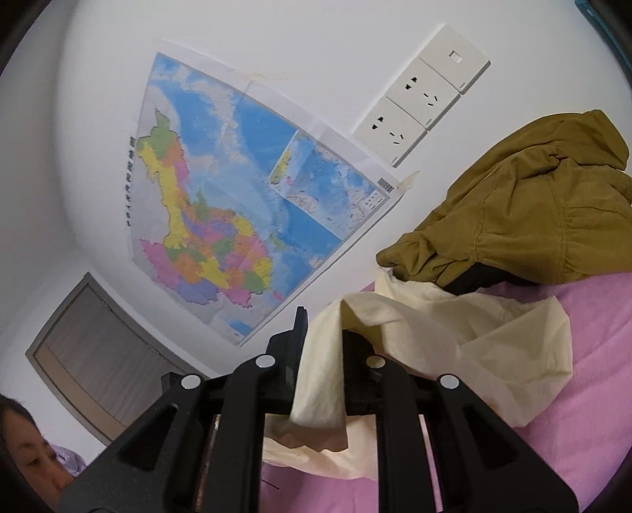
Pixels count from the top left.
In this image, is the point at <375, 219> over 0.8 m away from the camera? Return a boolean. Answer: false
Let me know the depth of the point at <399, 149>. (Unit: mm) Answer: 339 mm
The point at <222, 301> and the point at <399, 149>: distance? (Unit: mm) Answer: 701 mm
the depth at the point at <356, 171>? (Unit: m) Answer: 0.387 m
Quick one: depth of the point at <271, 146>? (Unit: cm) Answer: 40.4 cm
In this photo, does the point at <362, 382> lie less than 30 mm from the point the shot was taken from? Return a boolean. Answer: false
